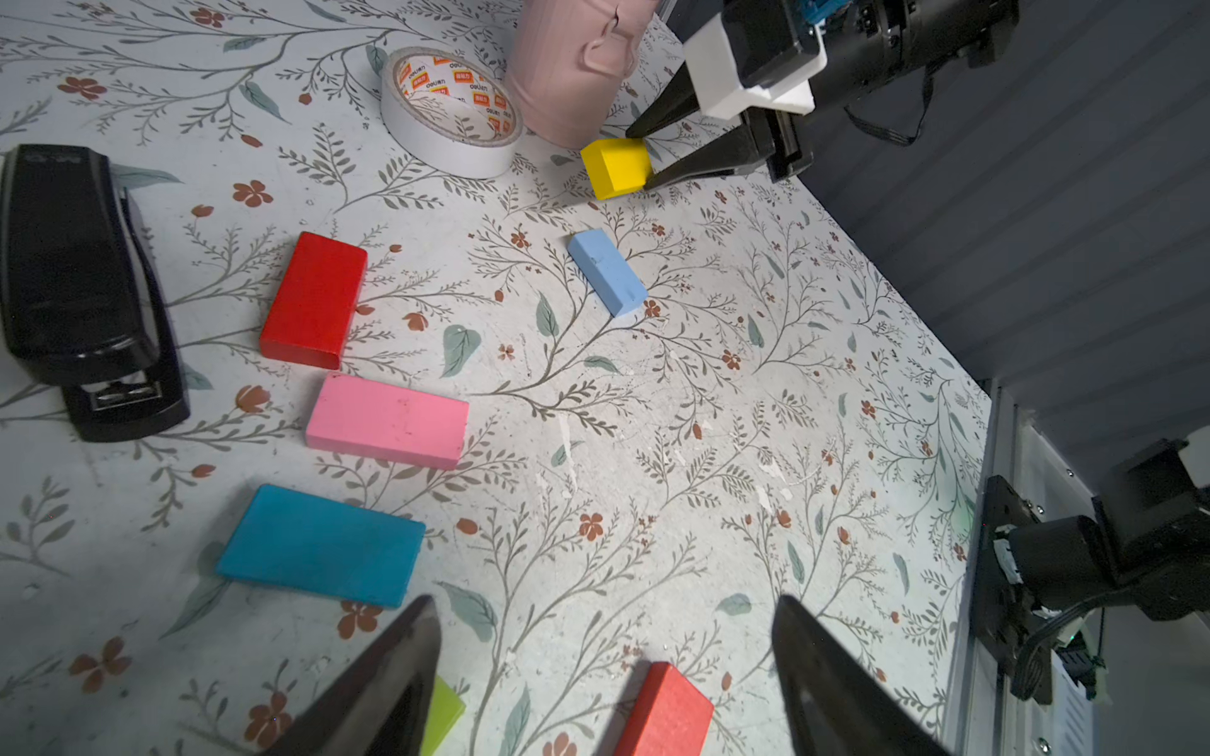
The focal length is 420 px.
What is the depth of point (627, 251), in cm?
34.1
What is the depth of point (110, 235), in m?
0.142
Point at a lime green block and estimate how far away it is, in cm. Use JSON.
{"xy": [447, 707], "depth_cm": 14.9}
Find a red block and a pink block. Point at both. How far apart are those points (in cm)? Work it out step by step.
Red block: at (304, 332), depth ≈ 18.4 cm
Pink block: at (380, 421), depth ≈ 18.3 cm
Difference in the image plane ≈ 5.0 cm
Depth difference = 18.4 - 18.3 = 0.1 cm
Distance = √(difference in the image plane² + depth difference²) = √(5.0² + 0.1²) = 5.0 cm
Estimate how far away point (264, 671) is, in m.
0.143
